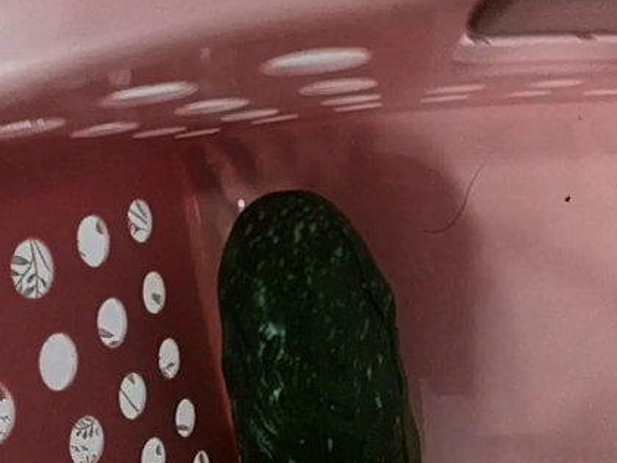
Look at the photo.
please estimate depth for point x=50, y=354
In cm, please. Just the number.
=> 6.5
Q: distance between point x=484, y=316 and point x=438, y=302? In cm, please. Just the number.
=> 1.1
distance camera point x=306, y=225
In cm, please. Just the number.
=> 8.2
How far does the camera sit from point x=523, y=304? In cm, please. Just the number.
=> 10.7
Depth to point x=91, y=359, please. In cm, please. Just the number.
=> 7.1
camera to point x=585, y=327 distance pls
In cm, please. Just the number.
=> 10.6
